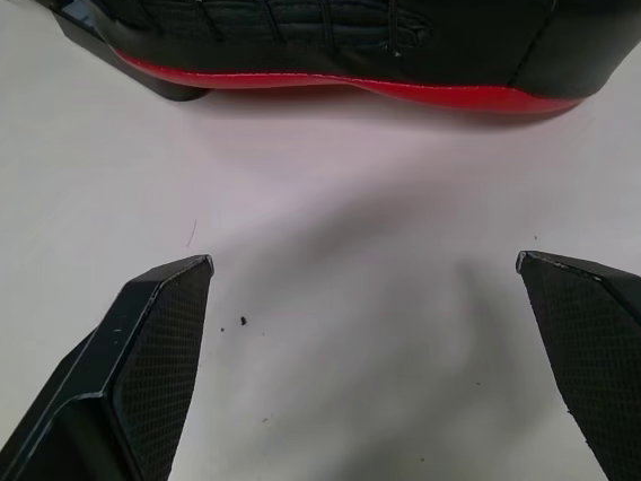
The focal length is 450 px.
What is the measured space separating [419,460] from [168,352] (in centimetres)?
8.1

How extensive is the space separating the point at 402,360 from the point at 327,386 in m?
0.023

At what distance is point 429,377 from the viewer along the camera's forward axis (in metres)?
0.130

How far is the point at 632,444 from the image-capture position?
68 millimetres

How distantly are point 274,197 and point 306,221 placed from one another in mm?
16

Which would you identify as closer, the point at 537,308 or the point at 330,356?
the point at 537,308

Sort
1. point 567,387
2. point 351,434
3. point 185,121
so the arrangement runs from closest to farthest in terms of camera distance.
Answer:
point 567,387
point 351,434
point 185,121

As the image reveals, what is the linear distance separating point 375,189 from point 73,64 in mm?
148

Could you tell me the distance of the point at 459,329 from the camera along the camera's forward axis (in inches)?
5.35

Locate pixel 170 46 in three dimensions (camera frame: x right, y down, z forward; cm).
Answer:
(-4.7, -6.1, 13.9)

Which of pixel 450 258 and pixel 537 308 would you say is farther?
pixel 450 258

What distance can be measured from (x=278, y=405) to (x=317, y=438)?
1.4 centimetres

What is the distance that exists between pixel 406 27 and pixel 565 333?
85 millimetres

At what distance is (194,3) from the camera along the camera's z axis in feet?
0.407

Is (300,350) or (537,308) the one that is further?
(300,350)

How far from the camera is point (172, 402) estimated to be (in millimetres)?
75

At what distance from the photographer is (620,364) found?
0.232 feet

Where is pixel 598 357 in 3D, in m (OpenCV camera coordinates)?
(0.047, 0.020, 0.076)

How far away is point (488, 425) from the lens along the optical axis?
0.122 metres

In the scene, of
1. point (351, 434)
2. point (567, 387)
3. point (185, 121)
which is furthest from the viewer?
point (185, 121)

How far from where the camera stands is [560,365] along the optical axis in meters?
0.088

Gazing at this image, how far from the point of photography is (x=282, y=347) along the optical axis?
0.444 feet

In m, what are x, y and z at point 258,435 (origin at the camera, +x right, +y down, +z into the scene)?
(-0.017, 0.055, 0.123)
